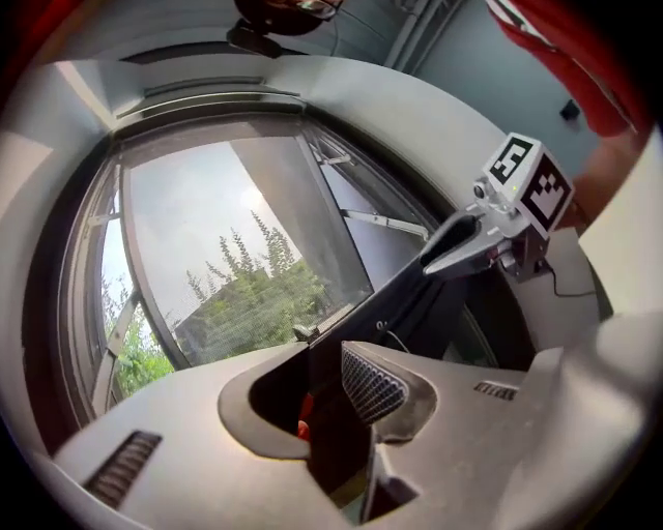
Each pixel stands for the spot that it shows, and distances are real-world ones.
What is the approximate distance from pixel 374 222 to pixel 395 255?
0.440 feet

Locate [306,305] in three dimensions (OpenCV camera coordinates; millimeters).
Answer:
(-76, 134, 498)

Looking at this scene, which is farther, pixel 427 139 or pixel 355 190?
pixel 355 190

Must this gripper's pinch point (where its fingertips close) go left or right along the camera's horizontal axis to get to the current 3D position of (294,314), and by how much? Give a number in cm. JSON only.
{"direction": "left", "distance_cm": 11.7}

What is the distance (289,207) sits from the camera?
0.520 metres

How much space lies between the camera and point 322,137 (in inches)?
18.96

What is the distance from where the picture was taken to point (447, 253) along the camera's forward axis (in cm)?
16.0

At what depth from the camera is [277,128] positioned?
49.0cm

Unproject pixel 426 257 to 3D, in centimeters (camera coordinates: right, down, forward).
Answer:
(13.3, -1.1, 19.4)

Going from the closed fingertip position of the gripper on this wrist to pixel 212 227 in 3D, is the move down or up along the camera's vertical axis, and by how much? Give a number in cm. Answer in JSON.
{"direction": "up", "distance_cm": 16.1}

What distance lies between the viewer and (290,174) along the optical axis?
1.766 ft

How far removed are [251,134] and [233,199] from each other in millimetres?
290

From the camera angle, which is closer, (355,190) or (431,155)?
(431,155)

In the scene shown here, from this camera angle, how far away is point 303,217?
54.3 centimetres

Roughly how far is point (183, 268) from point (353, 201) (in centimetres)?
57.3

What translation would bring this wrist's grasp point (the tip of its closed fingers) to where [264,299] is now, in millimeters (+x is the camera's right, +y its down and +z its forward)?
(-197, 48, 323)

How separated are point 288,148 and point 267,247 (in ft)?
1.435

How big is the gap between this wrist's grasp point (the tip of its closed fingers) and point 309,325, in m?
0.420

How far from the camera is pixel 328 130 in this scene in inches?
17.39

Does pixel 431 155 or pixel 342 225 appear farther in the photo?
pixel 342 225

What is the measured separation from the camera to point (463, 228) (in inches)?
6.74

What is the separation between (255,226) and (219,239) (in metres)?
0.115

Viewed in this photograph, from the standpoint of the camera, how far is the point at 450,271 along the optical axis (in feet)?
0.496

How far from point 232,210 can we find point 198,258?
171 millimetres

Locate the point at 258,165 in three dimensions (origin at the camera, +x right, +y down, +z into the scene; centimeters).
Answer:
(-25.2, -35.7, 47.4)
